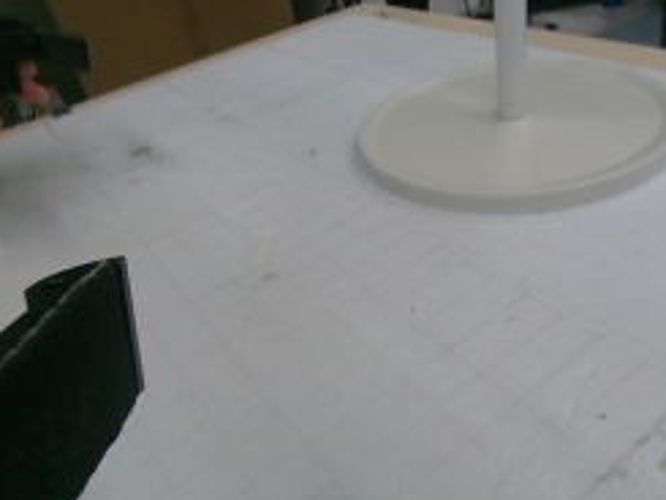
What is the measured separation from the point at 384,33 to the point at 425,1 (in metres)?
1.031

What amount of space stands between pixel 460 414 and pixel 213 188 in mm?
257

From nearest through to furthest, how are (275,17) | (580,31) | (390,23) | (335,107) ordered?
(335,107) → (390,23) → (275,17) → (580,31)

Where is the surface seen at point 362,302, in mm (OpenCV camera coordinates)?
(15, 25, 281)

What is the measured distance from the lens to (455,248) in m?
0.301

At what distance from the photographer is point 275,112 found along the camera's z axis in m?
0.511

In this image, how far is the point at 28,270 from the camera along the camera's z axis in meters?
0.371

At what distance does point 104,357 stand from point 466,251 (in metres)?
0.238

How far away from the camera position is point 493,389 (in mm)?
223

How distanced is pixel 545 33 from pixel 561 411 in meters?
0.459

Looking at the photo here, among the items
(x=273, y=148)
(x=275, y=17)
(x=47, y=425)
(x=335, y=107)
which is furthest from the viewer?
(x=275, y=17)

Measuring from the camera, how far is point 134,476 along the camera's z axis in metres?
0.225

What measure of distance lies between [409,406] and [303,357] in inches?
2.20

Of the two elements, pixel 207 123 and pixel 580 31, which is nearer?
pixel 207 123

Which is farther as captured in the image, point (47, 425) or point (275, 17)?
point (275, 17)

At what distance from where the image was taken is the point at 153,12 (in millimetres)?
1849

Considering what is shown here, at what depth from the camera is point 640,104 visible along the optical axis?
36.5cm

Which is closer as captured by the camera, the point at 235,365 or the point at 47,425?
the point at 47,425

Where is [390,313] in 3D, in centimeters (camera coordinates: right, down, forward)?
(2.6, 2.9, 27.1)

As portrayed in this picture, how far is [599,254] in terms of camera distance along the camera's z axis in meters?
0.275

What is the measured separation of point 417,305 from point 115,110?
0.454 meters

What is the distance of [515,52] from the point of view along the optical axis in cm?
36.1

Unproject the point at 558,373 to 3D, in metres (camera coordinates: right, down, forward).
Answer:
(0.087, 0.048, 0.223)
